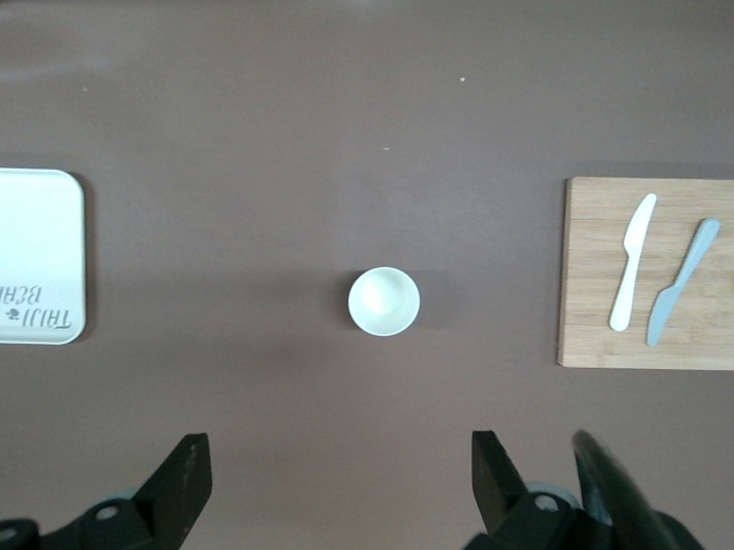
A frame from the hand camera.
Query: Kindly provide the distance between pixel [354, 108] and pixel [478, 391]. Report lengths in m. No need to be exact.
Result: 0.39
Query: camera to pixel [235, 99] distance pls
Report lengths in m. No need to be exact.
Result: 0.55
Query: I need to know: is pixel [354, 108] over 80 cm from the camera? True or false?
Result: false
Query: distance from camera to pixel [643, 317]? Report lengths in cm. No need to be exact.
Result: 55
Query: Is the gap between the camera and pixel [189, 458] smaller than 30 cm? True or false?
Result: true
